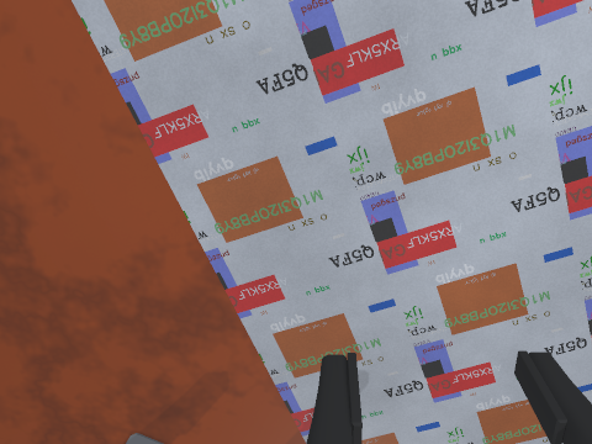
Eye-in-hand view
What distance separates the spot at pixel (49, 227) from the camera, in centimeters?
approx. 20.0 cm

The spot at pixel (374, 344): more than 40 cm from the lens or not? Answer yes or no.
no

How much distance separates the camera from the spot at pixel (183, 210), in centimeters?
approx. 19.2 cm

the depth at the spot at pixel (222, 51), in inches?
approx. 6.5 in

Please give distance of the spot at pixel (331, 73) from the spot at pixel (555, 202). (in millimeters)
approx. 97 mm

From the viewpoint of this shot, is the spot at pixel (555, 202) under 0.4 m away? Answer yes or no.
yes

